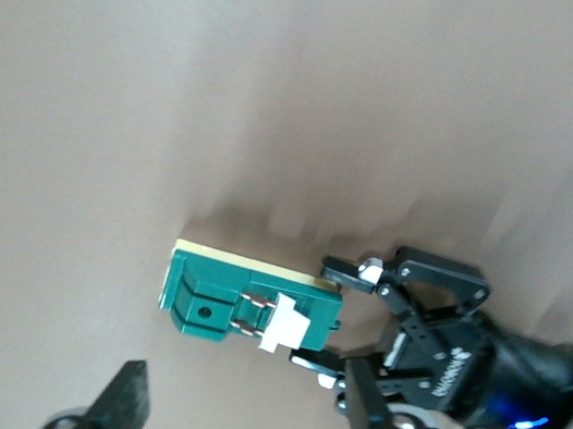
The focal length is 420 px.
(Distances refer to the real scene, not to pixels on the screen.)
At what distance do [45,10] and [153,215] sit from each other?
0.133 meters

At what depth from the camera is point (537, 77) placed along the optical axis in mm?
270

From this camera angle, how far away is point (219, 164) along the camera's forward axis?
10.80 inches

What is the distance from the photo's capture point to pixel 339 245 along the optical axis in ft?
0.992

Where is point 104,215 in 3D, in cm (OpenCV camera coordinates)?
(-12.3, 0.0, 28.1)

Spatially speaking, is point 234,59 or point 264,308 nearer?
point 234,59

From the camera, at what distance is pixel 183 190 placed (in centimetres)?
27.9

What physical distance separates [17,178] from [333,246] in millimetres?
216

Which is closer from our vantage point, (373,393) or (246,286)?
(373,393)

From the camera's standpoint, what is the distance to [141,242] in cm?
29.0

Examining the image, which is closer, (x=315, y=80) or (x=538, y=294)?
(x=315, y=80)

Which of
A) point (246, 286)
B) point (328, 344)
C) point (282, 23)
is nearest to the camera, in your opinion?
point (282, 23)

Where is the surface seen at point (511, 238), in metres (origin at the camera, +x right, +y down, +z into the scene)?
(0.164, 0.018, 0.311)

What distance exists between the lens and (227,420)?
1.167 ft

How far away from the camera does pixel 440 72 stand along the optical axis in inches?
10.42

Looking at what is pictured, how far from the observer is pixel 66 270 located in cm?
29.3

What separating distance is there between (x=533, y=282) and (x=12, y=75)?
1.267ft

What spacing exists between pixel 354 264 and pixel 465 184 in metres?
0.094

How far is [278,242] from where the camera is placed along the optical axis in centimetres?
29.8

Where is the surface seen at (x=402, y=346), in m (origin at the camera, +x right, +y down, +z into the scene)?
(0.079, 0.090, 0.286)

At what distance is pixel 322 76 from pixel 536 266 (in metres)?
0.217

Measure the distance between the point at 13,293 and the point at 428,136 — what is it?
1.019 ft

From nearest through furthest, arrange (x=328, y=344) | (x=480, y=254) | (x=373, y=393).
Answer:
1. (x=373, y=393)
2. (x=480, y=254)
3. (x=328, y=344)
